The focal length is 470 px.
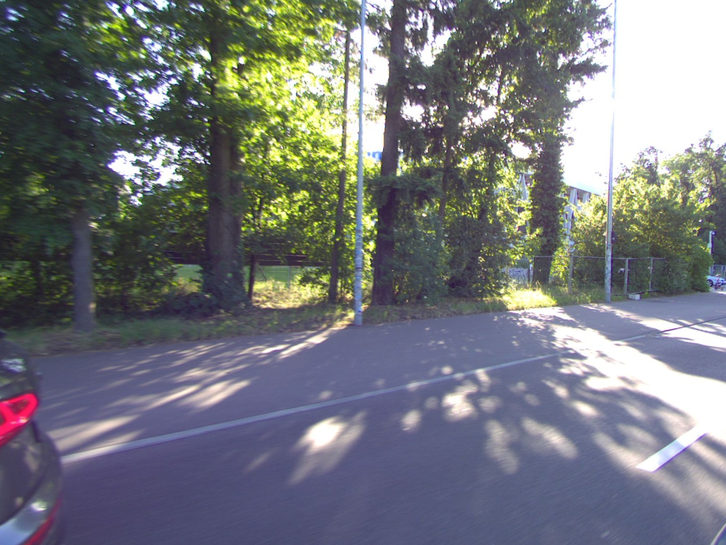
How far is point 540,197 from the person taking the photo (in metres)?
24.7

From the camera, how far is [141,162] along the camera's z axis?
13.0 metres

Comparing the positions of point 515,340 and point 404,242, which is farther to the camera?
point 404,242

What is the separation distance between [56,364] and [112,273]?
567 cm

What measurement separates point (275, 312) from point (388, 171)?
527cm

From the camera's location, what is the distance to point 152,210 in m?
12.1

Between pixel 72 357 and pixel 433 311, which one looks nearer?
pixel 72 357

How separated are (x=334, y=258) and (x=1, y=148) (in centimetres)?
926

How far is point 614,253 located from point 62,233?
24.7 m

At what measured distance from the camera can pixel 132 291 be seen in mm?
14321

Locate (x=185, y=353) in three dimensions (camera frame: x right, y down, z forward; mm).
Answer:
(-3042, 1338, 8205)

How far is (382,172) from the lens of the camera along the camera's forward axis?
14408 millimetres

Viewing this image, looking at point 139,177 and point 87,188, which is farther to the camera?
point 139,177

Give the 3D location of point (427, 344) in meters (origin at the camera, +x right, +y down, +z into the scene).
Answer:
(1.28, 1.36, 9.19)

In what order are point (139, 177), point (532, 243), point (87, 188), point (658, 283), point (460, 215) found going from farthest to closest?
point (658, 283) → point (532, 243) → point (460, 215) → point (139, 177) → point (87, 188)

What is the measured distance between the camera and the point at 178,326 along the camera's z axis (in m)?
9.88

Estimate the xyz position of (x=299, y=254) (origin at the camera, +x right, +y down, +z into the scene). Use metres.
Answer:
(-2.41, -0.67, 17.92)

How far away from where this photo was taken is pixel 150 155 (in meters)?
14.7

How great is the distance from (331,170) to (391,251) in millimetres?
3879

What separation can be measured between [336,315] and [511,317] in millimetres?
5189

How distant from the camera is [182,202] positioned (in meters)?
14.4

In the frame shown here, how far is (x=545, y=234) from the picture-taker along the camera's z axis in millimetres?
24421

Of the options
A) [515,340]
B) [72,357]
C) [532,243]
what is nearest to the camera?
[72,357]
